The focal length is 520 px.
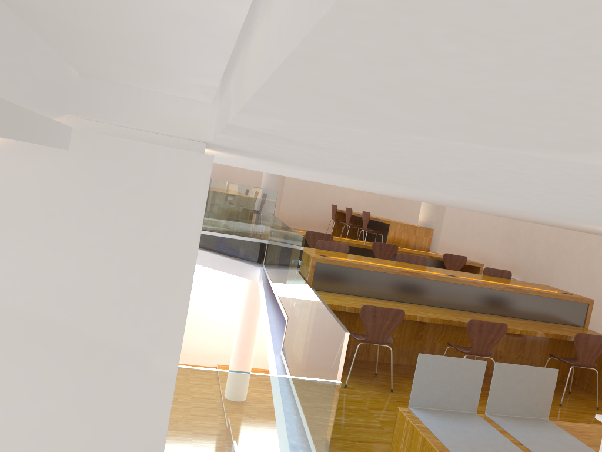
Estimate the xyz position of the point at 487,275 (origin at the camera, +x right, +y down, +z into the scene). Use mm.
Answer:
(2240, 596, 6256)

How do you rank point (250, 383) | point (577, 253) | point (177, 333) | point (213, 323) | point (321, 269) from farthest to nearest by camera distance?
point (213, 323) > point (577, 253) > point (321, 269) > point (250, 383) > point (177, 333)

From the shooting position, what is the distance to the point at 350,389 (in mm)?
4176

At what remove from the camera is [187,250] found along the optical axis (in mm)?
1249

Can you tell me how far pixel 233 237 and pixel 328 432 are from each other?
5.15 meters

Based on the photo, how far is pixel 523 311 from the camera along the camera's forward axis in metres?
5.44

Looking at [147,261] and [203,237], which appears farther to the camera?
[203,237]

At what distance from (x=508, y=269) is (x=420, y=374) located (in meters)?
6.96

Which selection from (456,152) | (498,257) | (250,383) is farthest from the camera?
(498,257)

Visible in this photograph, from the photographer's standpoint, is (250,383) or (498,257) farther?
(498,257)

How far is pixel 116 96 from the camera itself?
1.14 meters

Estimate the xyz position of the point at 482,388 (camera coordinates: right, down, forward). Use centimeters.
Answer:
(169, 151, 483)

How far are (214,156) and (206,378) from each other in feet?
4.23

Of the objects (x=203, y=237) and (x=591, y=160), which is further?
(x=203, y=237)

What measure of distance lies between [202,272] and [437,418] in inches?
357

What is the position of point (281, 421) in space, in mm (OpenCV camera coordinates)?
(-103, 1058, 2820)

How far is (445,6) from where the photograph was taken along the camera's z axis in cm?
20

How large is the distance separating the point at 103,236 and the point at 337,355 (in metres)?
2.01

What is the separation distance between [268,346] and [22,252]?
4430 millimetres

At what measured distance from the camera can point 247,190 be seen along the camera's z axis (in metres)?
7.79

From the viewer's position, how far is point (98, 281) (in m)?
1.21

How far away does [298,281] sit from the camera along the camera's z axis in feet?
15.3

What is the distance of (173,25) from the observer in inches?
23.9
